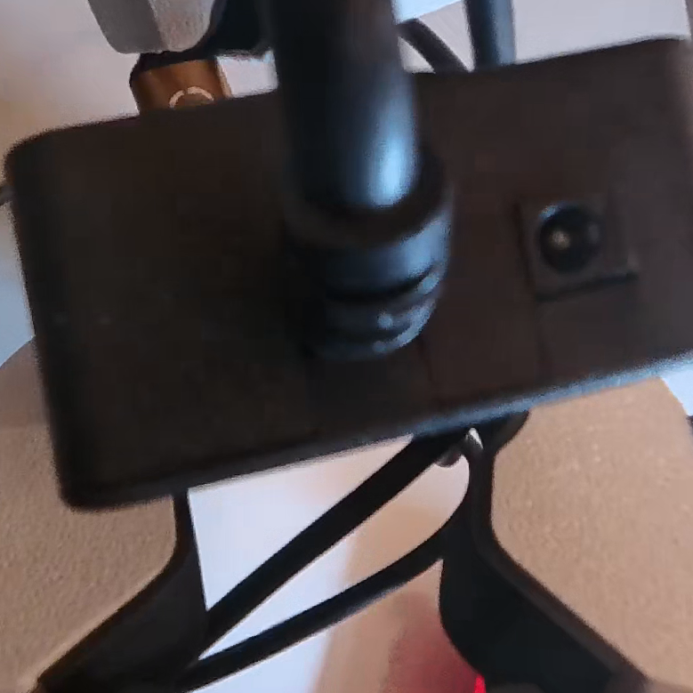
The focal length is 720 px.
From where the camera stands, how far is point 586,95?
4.4 centimetres

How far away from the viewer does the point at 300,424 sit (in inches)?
1.62

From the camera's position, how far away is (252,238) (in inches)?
1.63

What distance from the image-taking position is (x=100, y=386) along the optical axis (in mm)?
40

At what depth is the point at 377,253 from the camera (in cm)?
3.6

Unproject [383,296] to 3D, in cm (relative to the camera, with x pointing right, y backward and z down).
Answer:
(0.2, -3.8, -0.3)

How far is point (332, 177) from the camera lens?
3.6 cm

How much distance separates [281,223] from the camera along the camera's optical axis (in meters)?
0.04

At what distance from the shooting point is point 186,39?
0.10m

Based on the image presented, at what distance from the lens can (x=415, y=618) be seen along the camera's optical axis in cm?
26.4
